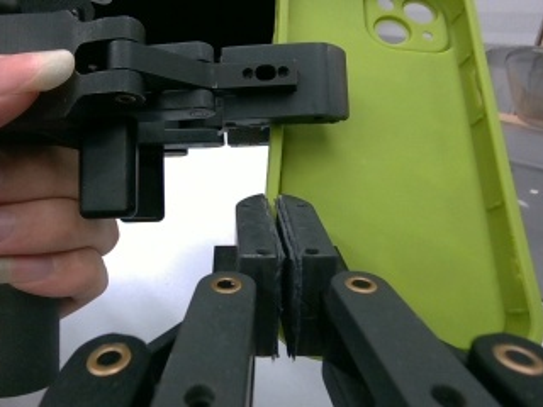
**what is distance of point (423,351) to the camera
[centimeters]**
6.3 cm

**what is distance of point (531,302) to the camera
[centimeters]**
13.4 cm

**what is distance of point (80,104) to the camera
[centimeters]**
8.1 cm

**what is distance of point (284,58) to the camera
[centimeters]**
9.6 cm

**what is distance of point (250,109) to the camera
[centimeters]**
9.8 cm

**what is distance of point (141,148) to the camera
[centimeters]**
14.4 cm

